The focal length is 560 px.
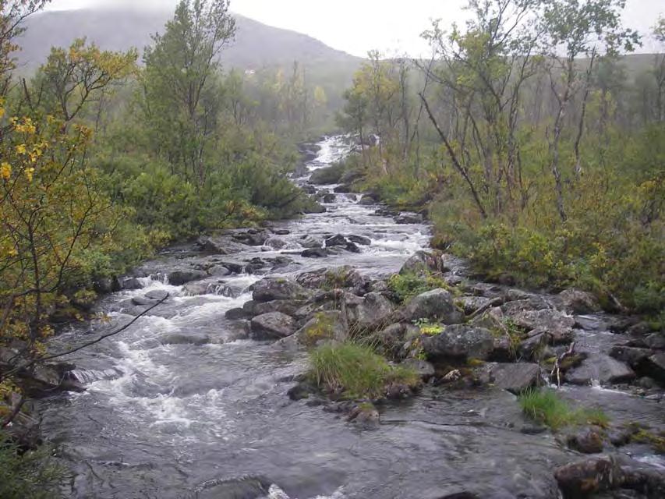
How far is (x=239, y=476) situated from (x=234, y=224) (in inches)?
764

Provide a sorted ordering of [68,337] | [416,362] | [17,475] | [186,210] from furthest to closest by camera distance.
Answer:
[186,210] > [68,337] > [416,362] > [17,475]

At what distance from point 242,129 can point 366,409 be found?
43.0 meters

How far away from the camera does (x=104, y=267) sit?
1521 centimetres

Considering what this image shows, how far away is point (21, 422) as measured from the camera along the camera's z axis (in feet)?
24.2

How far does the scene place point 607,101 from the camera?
4805 centimetres

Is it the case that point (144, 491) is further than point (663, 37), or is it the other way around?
point (663, 37)

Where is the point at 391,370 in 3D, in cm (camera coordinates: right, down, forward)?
(100, 204, 933)

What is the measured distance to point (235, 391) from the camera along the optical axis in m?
9.55

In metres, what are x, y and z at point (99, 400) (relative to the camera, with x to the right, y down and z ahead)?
(-3.83, 2.48, 9.12)

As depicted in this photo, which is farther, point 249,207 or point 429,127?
point 429,127

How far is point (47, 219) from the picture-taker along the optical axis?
8.99 meters

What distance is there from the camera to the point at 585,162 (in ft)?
87.6

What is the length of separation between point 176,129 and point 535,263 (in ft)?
59.9

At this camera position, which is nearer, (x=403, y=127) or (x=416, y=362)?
(x=416, y=362)

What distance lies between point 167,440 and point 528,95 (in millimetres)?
69428

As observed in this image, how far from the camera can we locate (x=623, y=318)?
38.3 ft

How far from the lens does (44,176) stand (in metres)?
5.99

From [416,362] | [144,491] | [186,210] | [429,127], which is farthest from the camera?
[429,127]

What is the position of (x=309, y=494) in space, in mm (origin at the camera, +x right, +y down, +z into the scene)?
(-276, 2893, 6551)

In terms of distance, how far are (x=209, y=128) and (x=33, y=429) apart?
28.1 m

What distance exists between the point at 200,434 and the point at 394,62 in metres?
43.2

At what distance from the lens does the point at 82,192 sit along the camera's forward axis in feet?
23.3
